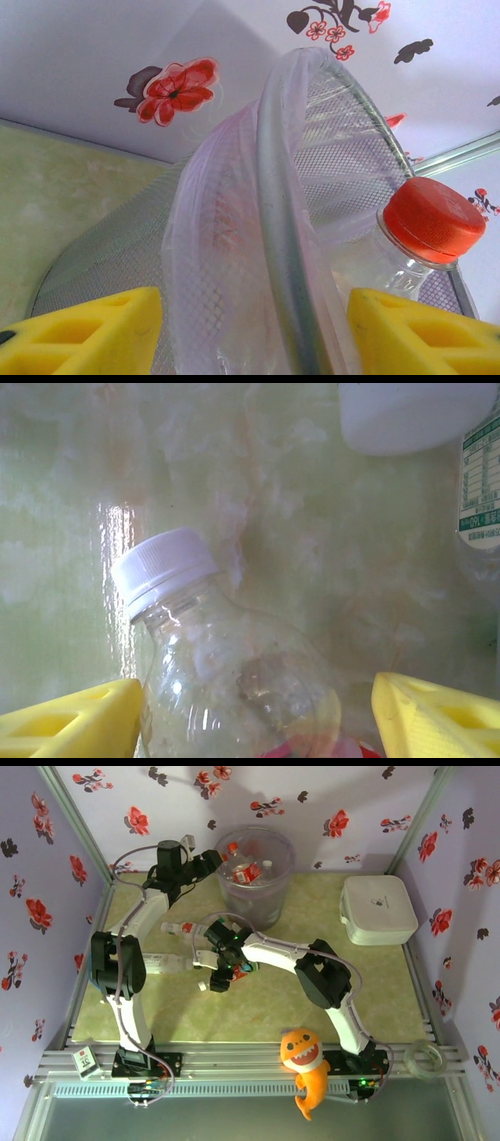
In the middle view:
Is the label at x=480, y=483 positioned less than 3 inches from the arm's fingertips? Return a boolean. -> false
